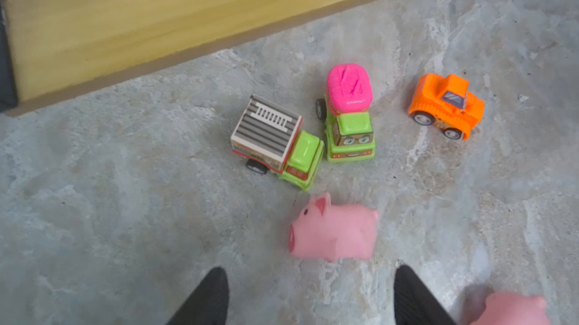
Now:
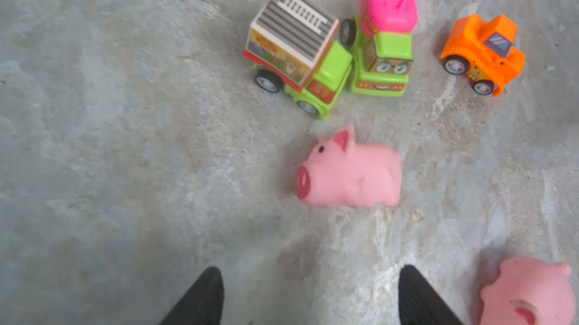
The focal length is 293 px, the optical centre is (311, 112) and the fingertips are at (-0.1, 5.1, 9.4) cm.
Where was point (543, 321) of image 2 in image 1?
out of view
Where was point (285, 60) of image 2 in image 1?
[262, 156]
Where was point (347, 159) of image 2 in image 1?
[325, 223]
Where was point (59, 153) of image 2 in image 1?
[105, 251]
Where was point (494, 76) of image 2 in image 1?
[458, 124]
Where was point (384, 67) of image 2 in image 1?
[349, 141]
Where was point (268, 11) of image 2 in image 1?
[243, 122]
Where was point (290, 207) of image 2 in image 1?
[285, 271]
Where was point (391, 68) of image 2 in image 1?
[356, 141]
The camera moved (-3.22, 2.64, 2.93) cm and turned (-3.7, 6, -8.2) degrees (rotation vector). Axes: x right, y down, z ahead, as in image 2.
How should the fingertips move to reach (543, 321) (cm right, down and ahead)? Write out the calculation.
Match in image 1: out of view, so can't triangulate
Depth ≈ 12.3 cm
Right of the camera ≈ 9.8 cm
Down from the camera ≈ 8.2 cm
Offset = (right, down, depth) - fingertips = (9.8, 8.2, 12.3) - (-0.1, 5.1, 9.4) = (9.9, 3.1, 2.9) cm
Between the fingers? no
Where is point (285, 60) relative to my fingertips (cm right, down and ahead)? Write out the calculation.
Match in image 1: (262, 156)
Lens distortion: small, but non-square pixels can throw off triangulation
Depth ≈ 11.7 cm
Right of the camera = (x - centre x) · depth / focal length = (285 - 311) · 11.7 / 293 = -1.0 cm
Down from the camera = (y - centre y) · depth / focal length = (60 - 112) · 11.7 / 293 = -2.1 cm
Offset = (right, down, depth) - fingertips = (-1.0, -2.1, 11.7) - (-0.1, 5.1, 9.4) = (-0.9, -7.2, 2.3) cm
Between the fingers? no
